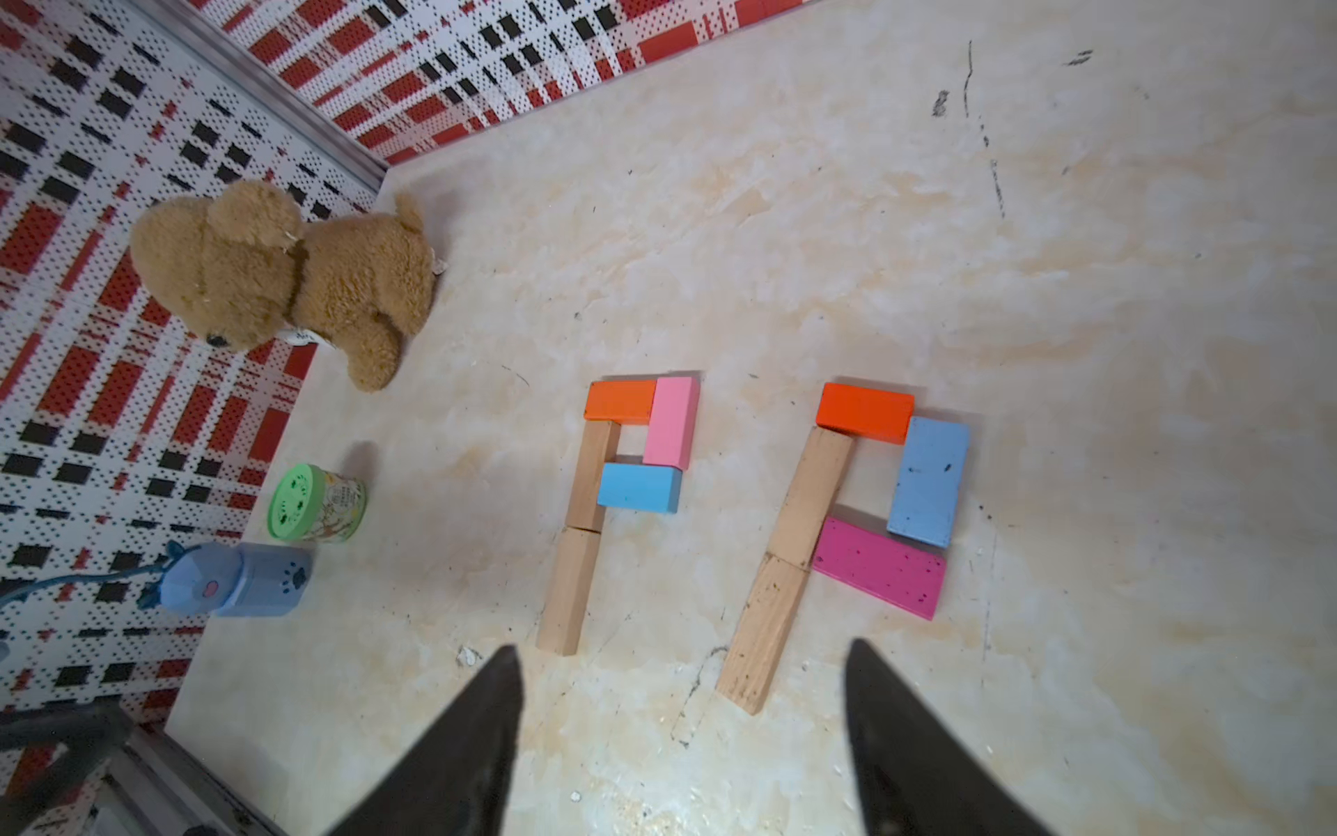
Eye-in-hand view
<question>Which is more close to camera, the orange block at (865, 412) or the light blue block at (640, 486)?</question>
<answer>the orange block</answer>
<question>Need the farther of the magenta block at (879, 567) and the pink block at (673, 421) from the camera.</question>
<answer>the pink block</answer>
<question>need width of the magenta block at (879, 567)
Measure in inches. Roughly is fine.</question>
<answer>1 in</answer>
